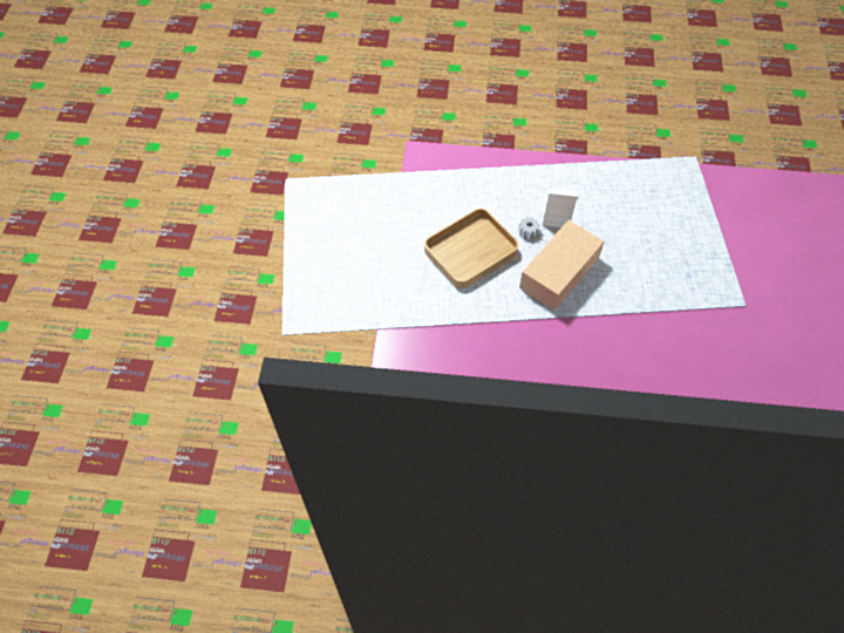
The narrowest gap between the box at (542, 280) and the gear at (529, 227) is 3.2 cm.
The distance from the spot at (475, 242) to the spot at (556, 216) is 12.8 cm.
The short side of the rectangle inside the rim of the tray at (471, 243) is 9.1 cm.
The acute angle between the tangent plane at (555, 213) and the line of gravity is 0°.
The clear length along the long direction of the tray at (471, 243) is 11.3 cm.
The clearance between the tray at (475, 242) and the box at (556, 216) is 5.8 cm.
